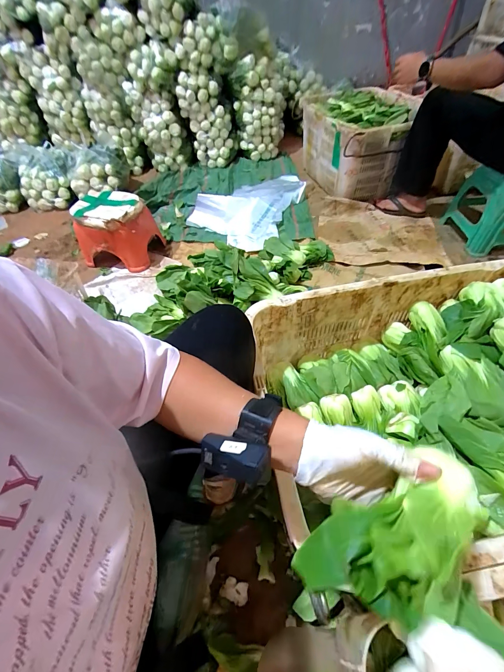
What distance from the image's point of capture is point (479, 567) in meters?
0.319

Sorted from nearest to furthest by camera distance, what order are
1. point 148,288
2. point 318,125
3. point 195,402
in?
point 195,402, point 148,288, point 318,125

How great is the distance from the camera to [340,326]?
0.727 metres

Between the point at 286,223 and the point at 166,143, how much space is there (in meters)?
0.937

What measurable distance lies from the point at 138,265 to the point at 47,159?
974mm

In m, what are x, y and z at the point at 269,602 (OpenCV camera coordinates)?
(0.034, 0.518, 0.571)

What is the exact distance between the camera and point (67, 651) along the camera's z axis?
0.183m

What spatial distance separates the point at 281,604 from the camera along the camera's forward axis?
56.8 centimetres

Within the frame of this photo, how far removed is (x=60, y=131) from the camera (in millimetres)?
1725

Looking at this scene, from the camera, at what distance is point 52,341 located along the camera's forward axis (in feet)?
0.715

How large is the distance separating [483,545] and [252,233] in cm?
132.9

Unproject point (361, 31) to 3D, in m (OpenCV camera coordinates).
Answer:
(0.725, -2.020, 1.956)

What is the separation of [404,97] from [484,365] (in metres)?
1.528

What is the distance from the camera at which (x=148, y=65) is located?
5.271 ft

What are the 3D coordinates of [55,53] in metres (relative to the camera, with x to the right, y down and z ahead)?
(-1.017, -1.463, 1.525)

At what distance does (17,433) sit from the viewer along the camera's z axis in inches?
7.60

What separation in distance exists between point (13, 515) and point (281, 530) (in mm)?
587

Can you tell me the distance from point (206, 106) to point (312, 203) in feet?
3.111

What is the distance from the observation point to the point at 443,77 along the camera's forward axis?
3.132ft

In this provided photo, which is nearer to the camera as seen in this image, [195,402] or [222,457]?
[222,457]

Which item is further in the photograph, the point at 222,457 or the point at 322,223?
the point at 322,223

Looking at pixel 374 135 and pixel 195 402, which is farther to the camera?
pixel 374 135

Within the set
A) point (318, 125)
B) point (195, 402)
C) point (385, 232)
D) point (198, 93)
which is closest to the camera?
point (195, 402)
